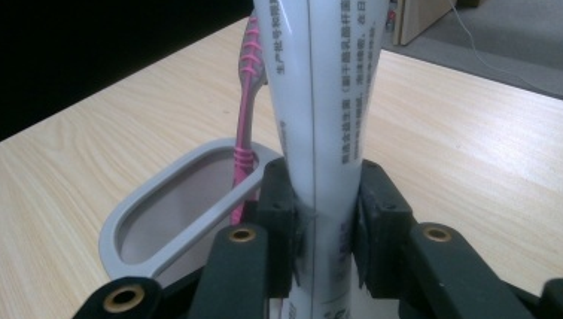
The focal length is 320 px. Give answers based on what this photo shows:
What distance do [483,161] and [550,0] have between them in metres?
2.269

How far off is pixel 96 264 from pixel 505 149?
34.8cm

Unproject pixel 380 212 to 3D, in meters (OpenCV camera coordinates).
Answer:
(0.022, 0.012, 0.071)

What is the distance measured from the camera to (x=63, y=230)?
0.280 metres

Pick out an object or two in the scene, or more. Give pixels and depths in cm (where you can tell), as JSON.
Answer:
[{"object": "tube", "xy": [325, 78]}, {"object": "toothbrush", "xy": [249, 94], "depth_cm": 13.0}]

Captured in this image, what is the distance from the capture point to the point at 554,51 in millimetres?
1473

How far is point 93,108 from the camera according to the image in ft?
1.347

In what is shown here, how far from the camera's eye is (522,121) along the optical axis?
0.957ft

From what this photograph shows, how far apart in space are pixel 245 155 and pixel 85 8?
0.448 m

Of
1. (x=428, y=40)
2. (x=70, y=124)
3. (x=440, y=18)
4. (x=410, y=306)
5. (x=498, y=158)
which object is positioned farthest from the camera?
(x=440, y=18)

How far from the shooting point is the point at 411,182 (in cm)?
26.2

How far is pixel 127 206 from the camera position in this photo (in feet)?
0.442

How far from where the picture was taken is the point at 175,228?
15.1 cm

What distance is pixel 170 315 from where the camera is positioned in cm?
6.1

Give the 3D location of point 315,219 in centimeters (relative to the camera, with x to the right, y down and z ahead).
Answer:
(0.8, 1.5, 7.8)

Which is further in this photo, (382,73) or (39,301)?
(382,73)

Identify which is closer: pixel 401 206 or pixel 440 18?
pixel 401 206

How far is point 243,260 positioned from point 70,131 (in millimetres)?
403
